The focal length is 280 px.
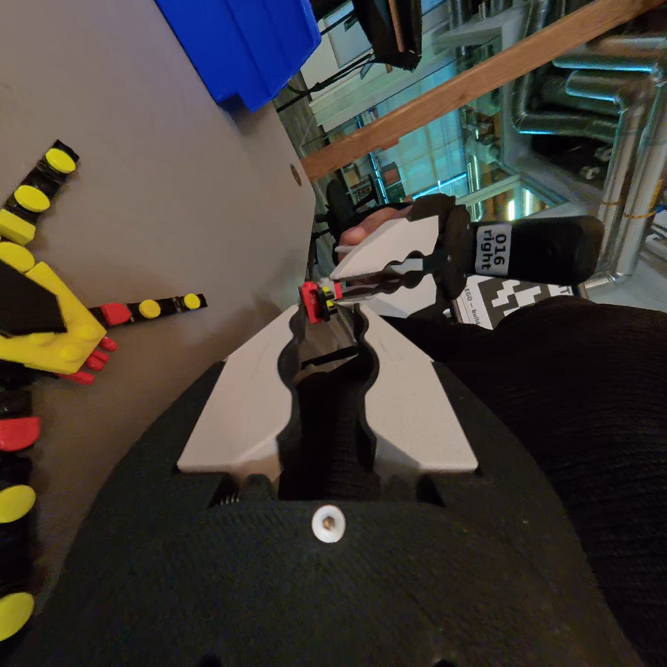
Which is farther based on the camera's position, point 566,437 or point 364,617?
point 566,437

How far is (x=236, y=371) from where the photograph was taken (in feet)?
0.296

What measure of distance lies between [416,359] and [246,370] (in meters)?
0.057

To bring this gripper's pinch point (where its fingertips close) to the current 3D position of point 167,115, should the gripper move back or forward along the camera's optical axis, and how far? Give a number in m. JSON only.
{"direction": "forward", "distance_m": 0.033}

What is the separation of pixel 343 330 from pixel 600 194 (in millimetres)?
2582

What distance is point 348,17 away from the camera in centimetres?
213.7

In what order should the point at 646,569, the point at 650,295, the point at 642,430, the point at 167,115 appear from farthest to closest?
the point at 650,295 → the point at 167,115 → the point at 642,430 → the point at 646,569

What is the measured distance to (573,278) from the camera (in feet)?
0.607

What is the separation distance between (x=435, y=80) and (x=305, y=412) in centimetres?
597.7

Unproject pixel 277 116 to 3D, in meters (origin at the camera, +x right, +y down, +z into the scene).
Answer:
(-0.087, -0.338, 0.436)

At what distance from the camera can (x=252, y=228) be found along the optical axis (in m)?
0.252

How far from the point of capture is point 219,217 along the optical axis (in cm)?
20.7

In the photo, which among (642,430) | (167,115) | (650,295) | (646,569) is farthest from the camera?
(650,295)

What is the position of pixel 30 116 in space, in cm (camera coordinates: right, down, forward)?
(-11.6, -8.3, 10.8)

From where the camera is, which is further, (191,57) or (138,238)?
(191,57)

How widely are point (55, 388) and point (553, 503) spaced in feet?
0.458

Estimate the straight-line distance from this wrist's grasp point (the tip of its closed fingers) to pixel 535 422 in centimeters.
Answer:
16.9

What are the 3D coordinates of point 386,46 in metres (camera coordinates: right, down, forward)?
(0.241, -1.309, 1.275)

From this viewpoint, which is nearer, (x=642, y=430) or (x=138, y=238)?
(x=138, y=238)

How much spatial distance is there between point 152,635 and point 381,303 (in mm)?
150

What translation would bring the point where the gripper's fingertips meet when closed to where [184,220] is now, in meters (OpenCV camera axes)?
(-0.091, -0.055, 0.019)

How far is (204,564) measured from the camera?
4.5 centimetres

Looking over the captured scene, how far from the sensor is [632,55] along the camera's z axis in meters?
1.744

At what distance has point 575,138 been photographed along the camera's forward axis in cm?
302.0

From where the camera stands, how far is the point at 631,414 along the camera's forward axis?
173 mm

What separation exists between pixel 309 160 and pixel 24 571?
286.7cm

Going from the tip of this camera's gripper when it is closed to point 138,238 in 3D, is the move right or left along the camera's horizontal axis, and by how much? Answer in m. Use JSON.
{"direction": "left", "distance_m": 0.095}
